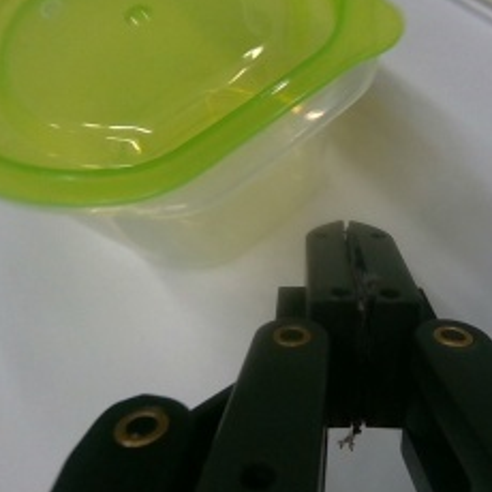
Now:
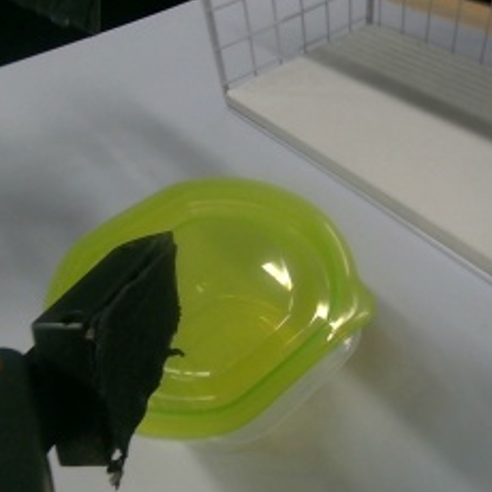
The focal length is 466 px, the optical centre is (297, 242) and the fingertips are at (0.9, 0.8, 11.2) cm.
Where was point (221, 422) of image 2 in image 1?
[145, 183]
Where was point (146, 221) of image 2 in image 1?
out of view
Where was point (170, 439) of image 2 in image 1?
[60, 208]
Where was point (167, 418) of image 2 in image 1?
[55, 179]
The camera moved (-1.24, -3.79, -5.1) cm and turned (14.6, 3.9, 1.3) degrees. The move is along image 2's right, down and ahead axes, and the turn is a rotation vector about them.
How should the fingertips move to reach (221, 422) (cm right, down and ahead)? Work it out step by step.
Same point in image 1: (145, 183)
Lens distortion: small
Corrected for the turn = (145, 183) rotated by (-14.6, -3.9, -1.3) degrees = (109, 306)
Shift in y = 306 - 422 = -116 px
Pixels from centre = 306 - 242 = 64 px
Depth = (focal length * move down - pixels from centre * move ahead) / shift = (466 * (-3.79) - 64 * (-5.1)) / (-116) = (-1766.14 - (-326.4)) / (-116) = -1439.74 / (-116) = 12.4 cm
Right of the camera = (x - centre x) * depth / focal length = (221 - 297) * 12.4 / 466 = -2.0 cm
Down from the camera = (y - centre y) * depth / focal length = (422 - 242) * 12.4 / 466 = 4.8 cm
Offset = (right, down, depth) - fingertips = (-2.0, 4.8, 12.4) - (0.9, 0.8, 11.2) = (-2.9, 4.0, 1.2) cm
Is that point where the fingertips would close? no
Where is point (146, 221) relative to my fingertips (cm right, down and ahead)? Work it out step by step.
Same point in image 1: out of view, so can't triangulate
Depth: about 18.3 cm
Right of the camera = (x - centre x) * depth / focal length = (146 - 297) * 18.3 / 466 = -5.9 cm
Down from the camera = (y - centre y) * depth / focal length = (221 - 242) * 18.3 / 466 = -0.8 cm
Offset = (right, down, depth) - fingertips = (-5.9, -0.8, 18.3) - (0.9, 0.8, 11.2) = (-6.8, -1.6, 7.1) cm
Is that point where the fingertips would close? no
